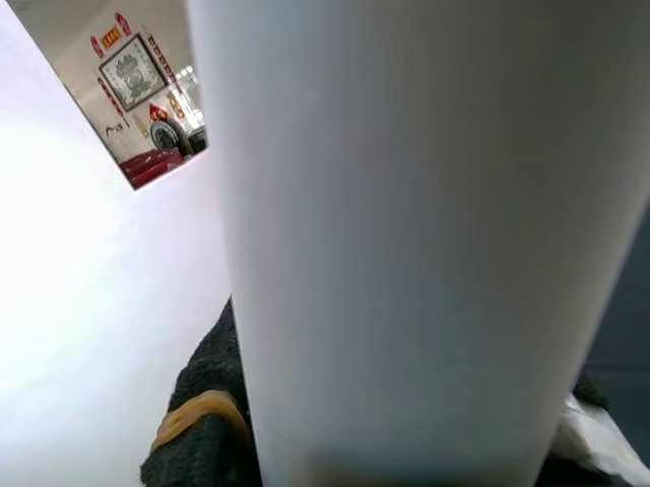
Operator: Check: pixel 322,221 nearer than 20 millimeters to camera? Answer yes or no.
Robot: no
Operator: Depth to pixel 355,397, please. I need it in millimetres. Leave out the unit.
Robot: 63
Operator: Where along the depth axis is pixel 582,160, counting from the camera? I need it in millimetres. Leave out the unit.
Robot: 49
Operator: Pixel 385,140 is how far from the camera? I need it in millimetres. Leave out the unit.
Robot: 50
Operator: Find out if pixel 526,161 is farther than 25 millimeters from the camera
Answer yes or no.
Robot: yes
